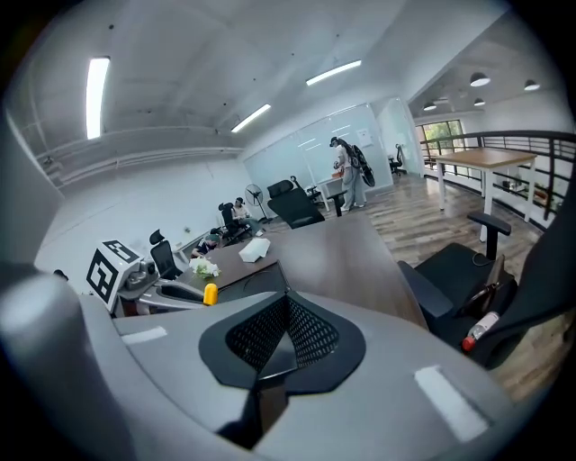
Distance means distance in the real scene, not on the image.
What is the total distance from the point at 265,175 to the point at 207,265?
4185 mm

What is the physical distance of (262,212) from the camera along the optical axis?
4.773 metres

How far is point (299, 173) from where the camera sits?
153.15 inches

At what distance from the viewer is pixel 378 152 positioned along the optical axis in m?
2.957

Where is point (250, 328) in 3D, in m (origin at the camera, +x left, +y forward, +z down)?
(0.021, 0.064, 0.057)

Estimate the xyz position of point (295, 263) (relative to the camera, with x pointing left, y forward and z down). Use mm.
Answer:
(-22, 460, 129)

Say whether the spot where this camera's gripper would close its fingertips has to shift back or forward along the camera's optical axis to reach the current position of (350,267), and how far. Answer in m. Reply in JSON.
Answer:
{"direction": "forward", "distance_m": 0.229}

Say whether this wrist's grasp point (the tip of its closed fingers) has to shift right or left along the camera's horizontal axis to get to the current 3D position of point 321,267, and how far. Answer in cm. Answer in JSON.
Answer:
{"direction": "right", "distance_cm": 10.3}

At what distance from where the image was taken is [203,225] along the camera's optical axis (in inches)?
127.61

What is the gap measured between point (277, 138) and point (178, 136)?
278.2 centimetres

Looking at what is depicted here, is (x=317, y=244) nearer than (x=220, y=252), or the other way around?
(x=317, y=244)

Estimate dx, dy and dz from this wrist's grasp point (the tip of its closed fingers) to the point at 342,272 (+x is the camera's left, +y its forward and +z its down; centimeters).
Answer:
(-14.7, 22.8, 6.9)

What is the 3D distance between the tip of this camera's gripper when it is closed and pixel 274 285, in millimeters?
196

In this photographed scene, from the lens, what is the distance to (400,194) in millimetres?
2453

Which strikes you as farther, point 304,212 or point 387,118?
point 387,118

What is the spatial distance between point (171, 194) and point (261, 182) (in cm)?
274.8

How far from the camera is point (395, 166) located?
3514 millimetres

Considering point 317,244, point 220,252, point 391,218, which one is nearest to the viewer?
point 317,244

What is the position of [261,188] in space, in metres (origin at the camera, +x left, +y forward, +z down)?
(0.961, 4.583, -1.298)

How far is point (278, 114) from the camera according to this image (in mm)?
3384

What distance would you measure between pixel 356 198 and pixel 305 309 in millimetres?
3119

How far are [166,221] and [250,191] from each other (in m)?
2.793

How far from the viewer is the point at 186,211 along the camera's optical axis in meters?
2.905

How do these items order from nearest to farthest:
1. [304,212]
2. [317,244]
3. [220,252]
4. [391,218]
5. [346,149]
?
[317,244] < [220,252] < [304,212] < [391,218] < [346,149]

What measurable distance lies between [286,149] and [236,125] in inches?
61.82

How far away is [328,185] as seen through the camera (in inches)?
131.65

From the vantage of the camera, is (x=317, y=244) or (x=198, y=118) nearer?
(x=317, y=244)
